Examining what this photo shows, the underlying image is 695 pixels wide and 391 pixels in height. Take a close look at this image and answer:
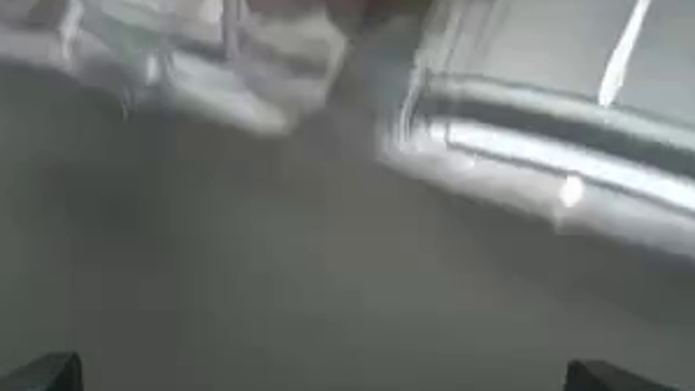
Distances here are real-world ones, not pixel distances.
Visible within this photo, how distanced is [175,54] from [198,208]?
0.072 meters

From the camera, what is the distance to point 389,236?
0.274 m

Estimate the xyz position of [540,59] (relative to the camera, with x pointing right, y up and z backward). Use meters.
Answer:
(0.065, 0.046, -0.271)

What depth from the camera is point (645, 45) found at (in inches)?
10.25

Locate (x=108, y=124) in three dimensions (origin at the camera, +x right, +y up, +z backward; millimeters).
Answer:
(-109, 32, -333)

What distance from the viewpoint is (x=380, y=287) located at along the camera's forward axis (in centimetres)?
27.0

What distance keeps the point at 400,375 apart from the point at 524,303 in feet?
0.157

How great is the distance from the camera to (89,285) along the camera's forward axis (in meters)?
0.316

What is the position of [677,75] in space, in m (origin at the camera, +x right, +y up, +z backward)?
(0.103, 0.037, -0.254)

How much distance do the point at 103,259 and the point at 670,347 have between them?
219 mm

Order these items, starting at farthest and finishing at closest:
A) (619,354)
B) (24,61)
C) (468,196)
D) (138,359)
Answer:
(24,61) > (138,359) > (468,196) > (619,354)

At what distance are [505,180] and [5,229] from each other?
0.230 metres

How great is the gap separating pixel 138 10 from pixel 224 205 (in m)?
0.109

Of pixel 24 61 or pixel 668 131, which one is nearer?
pixel 668 131

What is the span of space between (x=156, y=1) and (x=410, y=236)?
16.5 centimetres

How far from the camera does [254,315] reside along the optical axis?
28.5 cm

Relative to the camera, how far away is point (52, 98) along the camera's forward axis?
34.9 cm

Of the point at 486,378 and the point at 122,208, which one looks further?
the point at 122,208

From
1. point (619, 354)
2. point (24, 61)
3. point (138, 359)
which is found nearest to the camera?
point (619, 354)

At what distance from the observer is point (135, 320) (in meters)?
0.303

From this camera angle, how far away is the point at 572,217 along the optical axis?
253 mm

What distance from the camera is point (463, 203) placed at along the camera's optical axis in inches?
10.51
